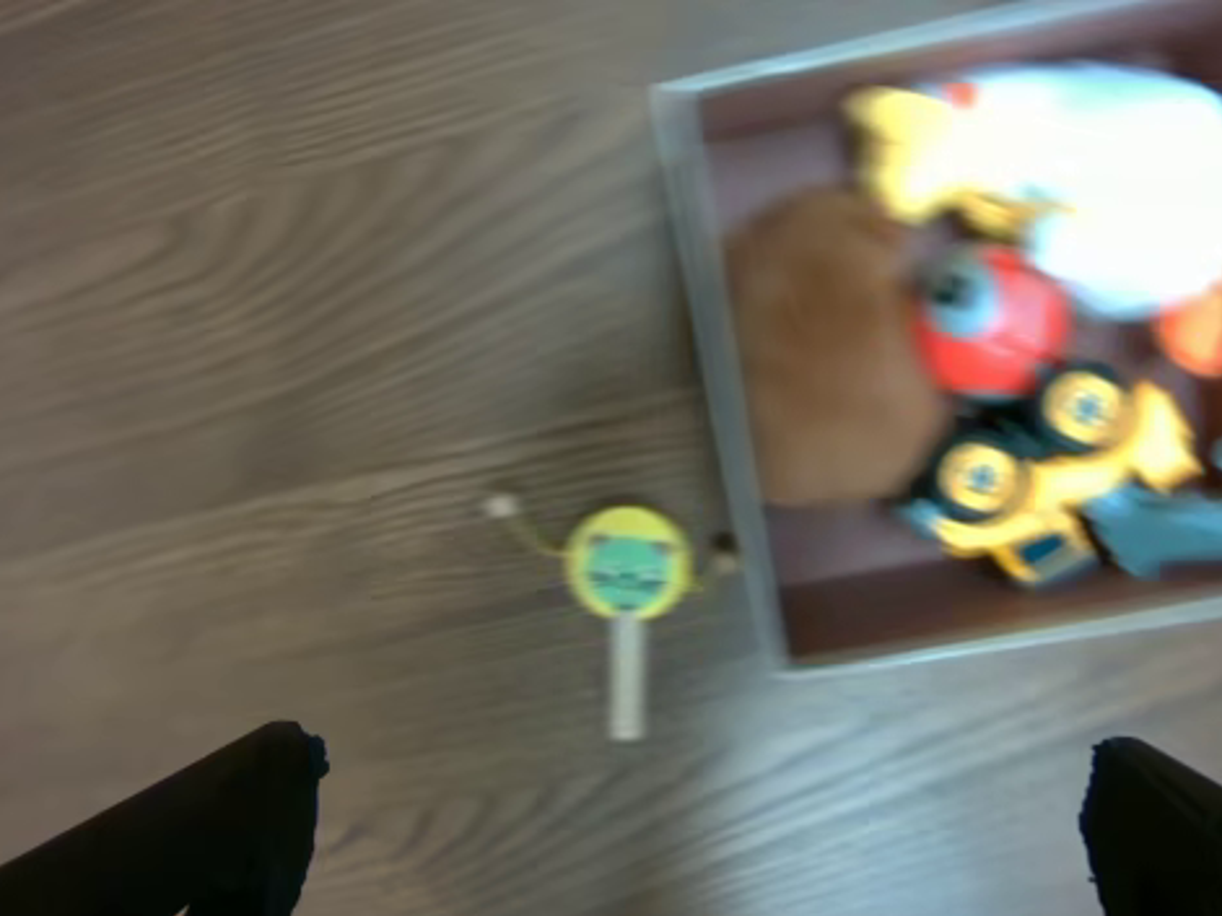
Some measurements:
Prompt: Asked which side of the brown plush toy the white duck plush is on, which answer would be a lie, left or right?
Response: left

Prompt: If this photo were flipped vertically, top to bottom, would the brown plush toy be on the right or left side of the white duck plush?
Response: left

Prompt: Ranking the objects by how close they appear to the image's bottom edge, closest first, does the white duck plush rank above the brown plush toy?
Response: no

